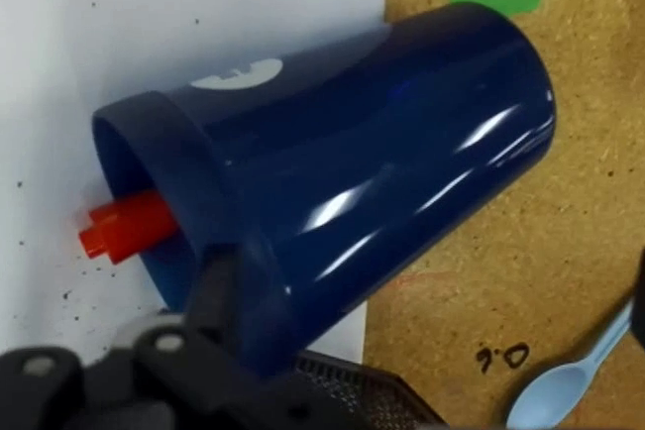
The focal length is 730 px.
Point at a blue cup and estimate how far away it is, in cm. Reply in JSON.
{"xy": [348, 147], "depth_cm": 17.8}
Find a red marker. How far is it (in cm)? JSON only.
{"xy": [129, 225], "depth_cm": 19.9}
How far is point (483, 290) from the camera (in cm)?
30.6
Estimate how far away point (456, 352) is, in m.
0.310
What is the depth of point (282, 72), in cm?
19.1
